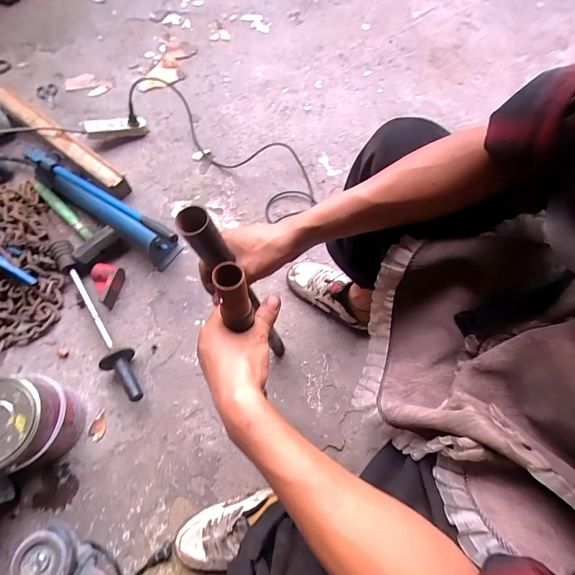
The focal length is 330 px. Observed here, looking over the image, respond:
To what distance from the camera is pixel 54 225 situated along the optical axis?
89.2 centimetres

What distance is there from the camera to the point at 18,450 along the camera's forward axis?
561 mm

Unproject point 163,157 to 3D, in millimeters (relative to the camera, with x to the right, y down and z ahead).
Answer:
(-381, -400, 1007)

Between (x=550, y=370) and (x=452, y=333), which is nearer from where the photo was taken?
(x=550, y=370)

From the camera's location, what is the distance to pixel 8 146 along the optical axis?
967 millimetres

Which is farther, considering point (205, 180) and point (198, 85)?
point (198, 85)

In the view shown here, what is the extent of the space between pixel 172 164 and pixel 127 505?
0.89 metres

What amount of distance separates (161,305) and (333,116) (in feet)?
2.58

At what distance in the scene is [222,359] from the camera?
0.949 ft

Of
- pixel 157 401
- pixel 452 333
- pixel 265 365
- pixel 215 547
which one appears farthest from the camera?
pixel 157 401

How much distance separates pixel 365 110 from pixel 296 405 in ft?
3.02

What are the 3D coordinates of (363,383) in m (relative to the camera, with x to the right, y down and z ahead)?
(0.099, 0.124, 0.422)

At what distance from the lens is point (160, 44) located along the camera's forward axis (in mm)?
1203

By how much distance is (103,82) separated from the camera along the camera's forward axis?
111.3 centimetres

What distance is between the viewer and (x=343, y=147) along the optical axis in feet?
3.30

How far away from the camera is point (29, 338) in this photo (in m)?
0.78

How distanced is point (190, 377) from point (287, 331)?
255 millimetres

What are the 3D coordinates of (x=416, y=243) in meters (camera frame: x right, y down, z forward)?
(0.151, -0.052, 0.382)

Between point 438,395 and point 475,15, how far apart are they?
4.622 feet

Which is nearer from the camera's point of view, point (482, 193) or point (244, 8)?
point (482, 193)

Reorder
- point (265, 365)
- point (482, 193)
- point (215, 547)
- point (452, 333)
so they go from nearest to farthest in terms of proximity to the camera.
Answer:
point (265, 365) → point (482, 193) → point (452, 333) → point (215, 547)

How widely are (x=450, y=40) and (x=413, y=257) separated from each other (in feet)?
3.85

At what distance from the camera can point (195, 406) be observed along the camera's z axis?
2.443ft
